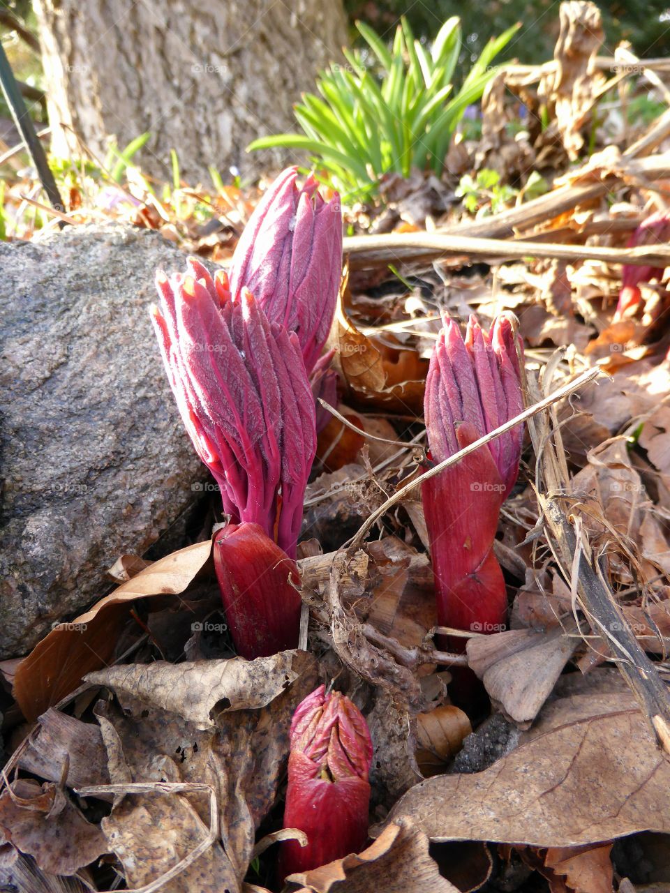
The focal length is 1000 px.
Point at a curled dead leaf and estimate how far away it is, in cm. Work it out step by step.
Location: (206, 684)
Edges: (88, 681), (303, 672)
Apparent size = sqrt((303 - 88)^2 + (681 - 672)^2) = 215 px
Real size: about 4.7 cm
Distance = focal length * real size / apparent size = 1000 * 4.7 / 215 = 21.9 cm
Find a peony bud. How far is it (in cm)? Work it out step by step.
Location: (472, 480)
Edges: (462, 646), (475, 319)
Apparent size = sqrt((475 - 462)^2 + (646 - 319)^2) = 327 px
Real size: about 7.7 cm
Distance = focal length * real size / apparent size = 1000 * 7.7 / 327 = 23.5 cm
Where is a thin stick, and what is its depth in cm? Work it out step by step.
Location: (470, 450)
Edges: (347, 550), (597, 366)
Apparent size = sqrt((597 - 347)^2 + (550 - 366)^2) = 310 px
Real size: about 6.9 cm
Distance = focal length * real size / apparent size = 1000 * 6.9 / 310 = 22.3 cm
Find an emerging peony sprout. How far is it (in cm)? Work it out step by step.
Location: (259, 393)
Edges: (248, 654), (284, 171)
Apparent size = sqrt((284 - 248)^2 + (654 - 171)^2) = 484 px
Real size: about 10.9 cm
Distance = focal length * real size / apparent size = 1000 * 10.9 / 484 = 22.5 cm
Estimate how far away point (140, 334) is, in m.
0.29
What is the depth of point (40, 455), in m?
0.26
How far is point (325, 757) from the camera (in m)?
0.19
